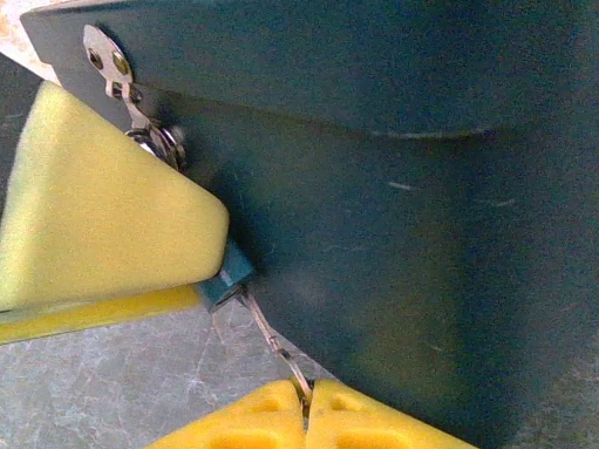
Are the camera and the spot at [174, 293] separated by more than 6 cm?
yes
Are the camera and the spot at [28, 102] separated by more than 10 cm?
no
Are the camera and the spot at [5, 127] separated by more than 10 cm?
no
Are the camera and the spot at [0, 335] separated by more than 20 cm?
no
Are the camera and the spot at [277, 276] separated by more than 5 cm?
yes
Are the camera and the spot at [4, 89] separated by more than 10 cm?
no
